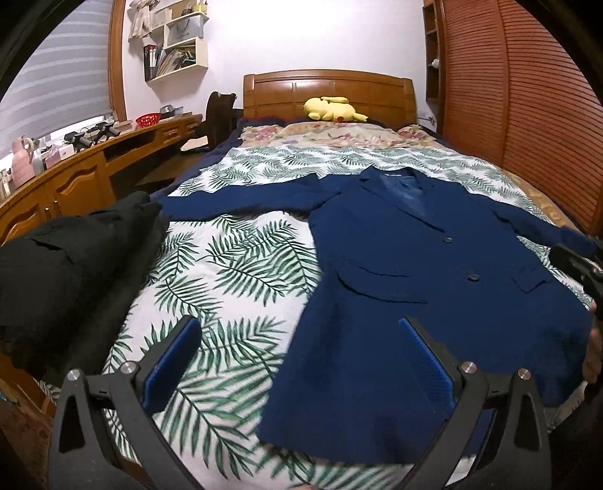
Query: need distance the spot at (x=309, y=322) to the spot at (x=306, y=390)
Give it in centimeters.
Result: 5.8
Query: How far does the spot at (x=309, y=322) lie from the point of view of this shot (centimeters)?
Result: 18.5
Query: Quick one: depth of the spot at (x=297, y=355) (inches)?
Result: 6.3
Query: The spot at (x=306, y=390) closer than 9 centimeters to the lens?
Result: Nope.
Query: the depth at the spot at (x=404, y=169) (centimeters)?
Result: 62.3
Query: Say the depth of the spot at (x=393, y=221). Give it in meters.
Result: 0.406
